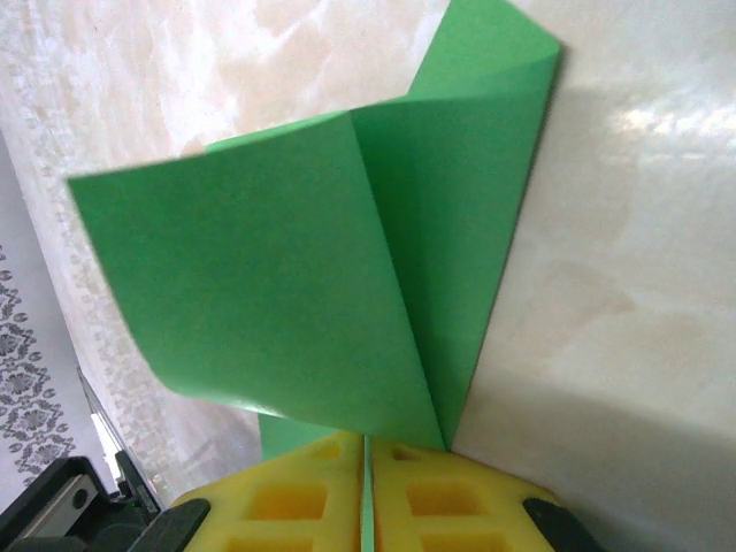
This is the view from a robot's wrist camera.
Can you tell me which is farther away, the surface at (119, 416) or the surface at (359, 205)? The surface at (119, 416).
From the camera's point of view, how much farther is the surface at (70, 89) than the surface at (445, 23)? Approximately 15.1 cm.
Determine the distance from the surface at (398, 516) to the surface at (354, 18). Approximately 7.1 cm.
